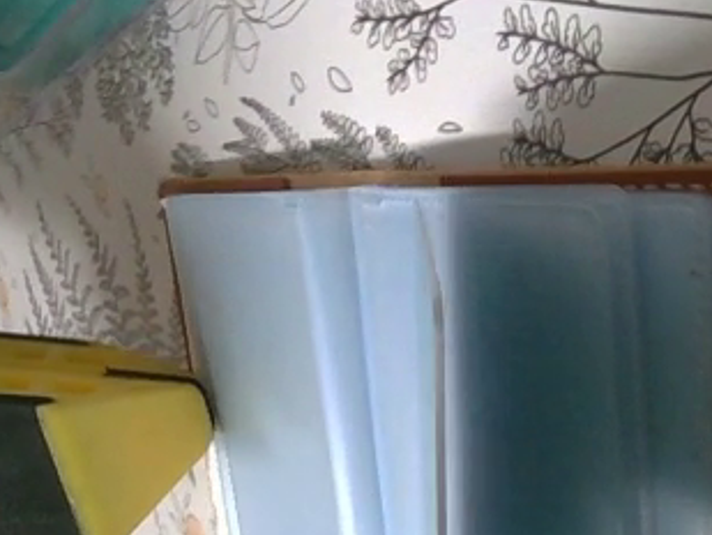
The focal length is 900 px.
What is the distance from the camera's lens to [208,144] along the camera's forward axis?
0.20 m

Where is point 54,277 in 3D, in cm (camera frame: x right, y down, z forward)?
(-10.0, 0.4, 30.8)

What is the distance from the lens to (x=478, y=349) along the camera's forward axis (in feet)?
0.43

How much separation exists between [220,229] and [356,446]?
58 millimetres

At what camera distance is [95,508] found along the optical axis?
18.2 centimetres

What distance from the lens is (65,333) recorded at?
1.023 ft

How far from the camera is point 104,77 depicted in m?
0.24

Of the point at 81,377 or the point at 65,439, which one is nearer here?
the point at 65,439

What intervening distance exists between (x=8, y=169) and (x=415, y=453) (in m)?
0.23

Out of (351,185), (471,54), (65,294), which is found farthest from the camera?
(65,294)

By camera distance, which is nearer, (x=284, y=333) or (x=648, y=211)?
(x=648, y=211)

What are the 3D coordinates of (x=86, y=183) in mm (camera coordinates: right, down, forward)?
(-77, -23, 269)

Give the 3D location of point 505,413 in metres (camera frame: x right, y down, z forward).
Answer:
(0.022, 0.022, 0.130)

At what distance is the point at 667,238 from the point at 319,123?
0.08 metres

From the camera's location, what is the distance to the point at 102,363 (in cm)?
21.3

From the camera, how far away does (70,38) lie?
0.24m

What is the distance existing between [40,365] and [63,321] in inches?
4.24

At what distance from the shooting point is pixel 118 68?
23.6cm

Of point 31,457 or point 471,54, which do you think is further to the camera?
point 31,457

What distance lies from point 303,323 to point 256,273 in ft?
0.06

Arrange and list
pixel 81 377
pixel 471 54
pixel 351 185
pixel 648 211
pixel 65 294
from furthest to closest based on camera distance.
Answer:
pixel 65 294 → pixel 81 377 → pixel 351 185 → pixel 471 54 → pixel 648 211

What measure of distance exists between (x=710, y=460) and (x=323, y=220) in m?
0.08

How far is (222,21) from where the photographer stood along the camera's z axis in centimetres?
19.1
